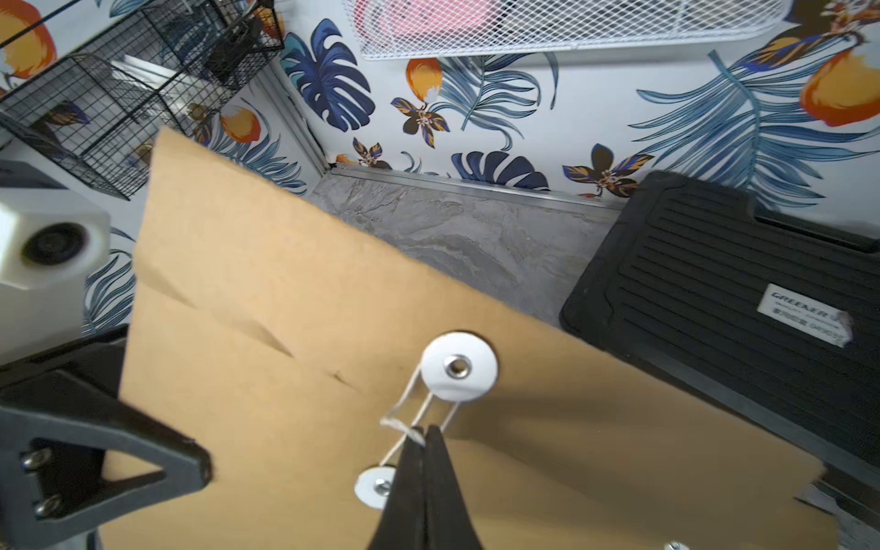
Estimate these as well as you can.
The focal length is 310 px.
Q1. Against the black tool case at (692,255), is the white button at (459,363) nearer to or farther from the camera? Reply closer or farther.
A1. closer

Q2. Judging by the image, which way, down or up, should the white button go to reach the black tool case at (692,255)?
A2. up

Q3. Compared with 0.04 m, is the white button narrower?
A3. yes

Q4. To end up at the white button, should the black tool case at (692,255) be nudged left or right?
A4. left

